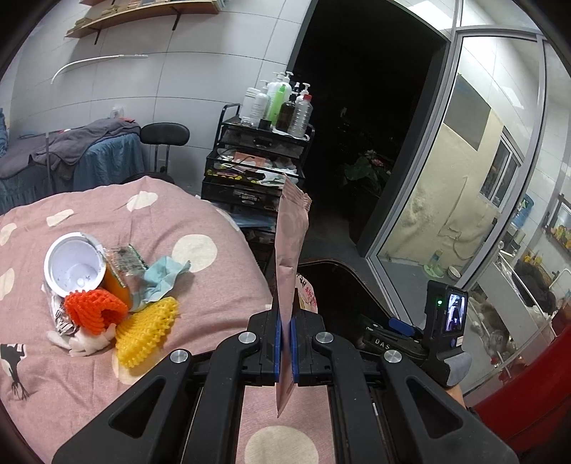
What's the 3D distance the surface at [436, 348] to the pink pouch at [291, 243]?
A: 20.1 centimetres B: 34.6 centimetres
-> A: 20.1 centimetres
Is distance camera to the pink pouch at [291, 243] smaller than 6 centimetres?
A: No B: Yes
-> A: No
From where this photo was taken, how far away is the surface at [213, 259]?
A: 19.1 centimetres B: 29.4 centimetres
-> B: 29.4 centimetres
Distance from the surface at [327, 369] to the surface at [355, 214]?
A: 216.1 centimetres B: 108.7 centimetres
-> A: 216.1 centimetres
